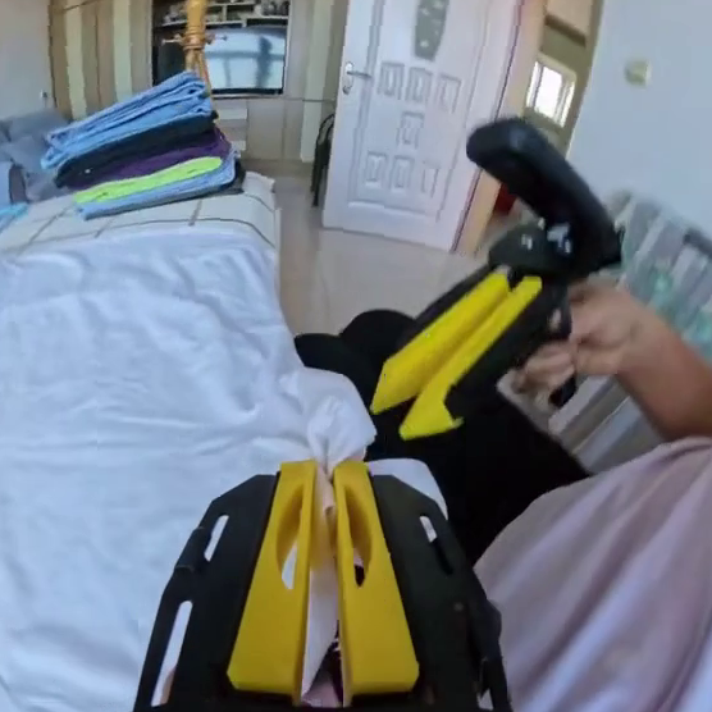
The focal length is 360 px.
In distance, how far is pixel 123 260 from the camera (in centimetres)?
51.6

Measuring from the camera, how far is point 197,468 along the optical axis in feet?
0.827

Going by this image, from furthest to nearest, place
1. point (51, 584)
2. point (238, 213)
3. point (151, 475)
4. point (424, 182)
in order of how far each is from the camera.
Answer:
point (424, 182) → point (238, 213) → point (151, 475) → point (51, 584)

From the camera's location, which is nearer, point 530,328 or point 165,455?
point 530,328

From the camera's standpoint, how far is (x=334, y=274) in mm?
2094

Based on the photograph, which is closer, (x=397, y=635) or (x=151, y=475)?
(x=397, y=635)

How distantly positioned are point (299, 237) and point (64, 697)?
2.580 m

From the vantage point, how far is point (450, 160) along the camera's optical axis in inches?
91.80

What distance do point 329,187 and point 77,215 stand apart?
193.7cm

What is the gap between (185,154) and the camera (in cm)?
75.5

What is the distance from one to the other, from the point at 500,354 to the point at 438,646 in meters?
0.128

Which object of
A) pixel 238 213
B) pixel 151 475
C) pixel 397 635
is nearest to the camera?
pixel 397 635

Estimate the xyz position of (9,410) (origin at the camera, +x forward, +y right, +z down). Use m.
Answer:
(0.249, -0.339, 0.025)

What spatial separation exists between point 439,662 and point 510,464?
36.2 centimetres

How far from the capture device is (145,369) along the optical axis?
32.6 cm

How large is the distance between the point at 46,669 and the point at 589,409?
1.367m

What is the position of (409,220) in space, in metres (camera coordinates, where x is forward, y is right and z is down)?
(2.627, 0.395, -0.997)

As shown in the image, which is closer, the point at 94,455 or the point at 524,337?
the point at 524,337

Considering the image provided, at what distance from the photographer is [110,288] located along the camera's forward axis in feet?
1.440

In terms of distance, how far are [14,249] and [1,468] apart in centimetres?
72.2

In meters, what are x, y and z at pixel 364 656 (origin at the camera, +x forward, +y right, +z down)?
(0.051, 0.003, 0.055)

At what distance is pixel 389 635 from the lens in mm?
56

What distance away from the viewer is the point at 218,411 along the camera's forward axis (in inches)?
11.92
